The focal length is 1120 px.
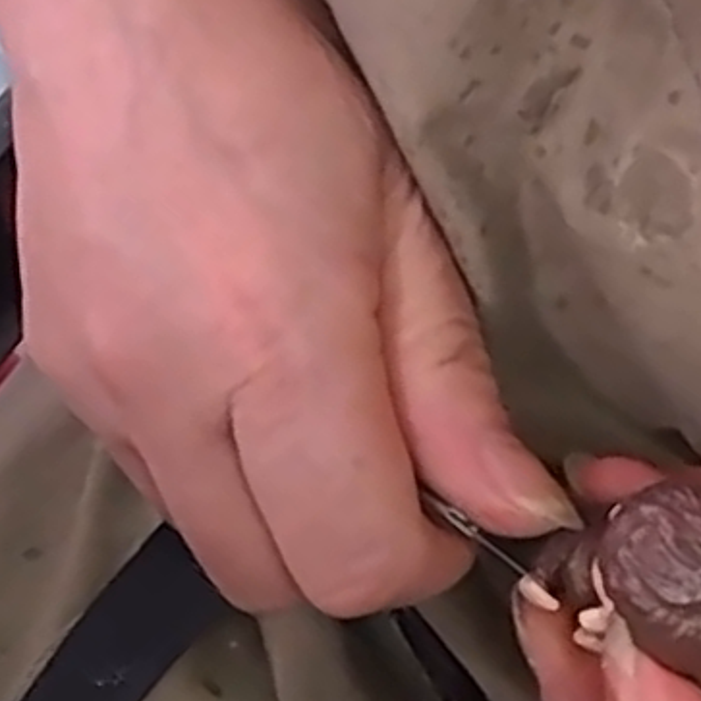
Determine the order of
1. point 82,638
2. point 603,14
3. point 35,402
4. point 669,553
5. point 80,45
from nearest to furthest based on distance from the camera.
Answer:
point 669,553 < point 603,14 < point 80,45 < point 82,638 < point 35,402

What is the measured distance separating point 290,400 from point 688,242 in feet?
0.191

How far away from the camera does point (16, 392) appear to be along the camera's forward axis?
13.35 inches

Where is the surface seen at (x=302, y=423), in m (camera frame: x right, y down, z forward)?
(-0.007, 0.011, 0.162)

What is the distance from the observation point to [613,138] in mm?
165

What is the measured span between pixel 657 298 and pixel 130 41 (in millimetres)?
90

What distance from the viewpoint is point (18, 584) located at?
0.916ft

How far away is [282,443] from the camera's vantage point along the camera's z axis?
0.535 ft

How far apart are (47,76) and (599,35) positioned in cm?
9.0

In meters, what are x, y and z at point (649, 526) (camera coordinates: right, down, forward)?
(0.037, 0.022, 0.145)

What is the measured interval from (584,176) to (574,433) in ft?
0.172

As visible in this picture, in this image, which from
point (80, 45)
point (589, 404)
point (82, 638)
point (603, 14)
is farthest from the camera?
point (82, 638)

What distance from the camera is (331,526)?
0.536 feet

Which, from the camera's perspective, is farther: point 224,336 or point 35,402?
point 35,402

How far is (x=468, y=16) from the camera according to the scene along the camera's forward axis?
0.158 m

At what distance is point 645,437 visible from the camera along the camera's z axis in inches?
8.10

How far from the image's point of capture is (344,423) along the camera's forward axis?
0.161 meters

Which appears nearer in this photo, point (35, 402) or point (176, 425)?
point (176, 425)

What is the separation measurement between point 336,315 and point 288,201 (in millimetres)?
18

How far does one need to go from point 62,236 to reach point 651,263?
92 millimetres

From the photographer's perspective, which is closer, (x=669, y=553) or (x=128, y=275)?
(x=669, y=553)

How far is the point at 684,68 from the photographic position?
15.0 cm

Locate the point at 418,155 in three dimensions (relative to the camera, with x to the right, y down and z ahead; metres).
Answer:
(0.010, -0.029, 0.171)
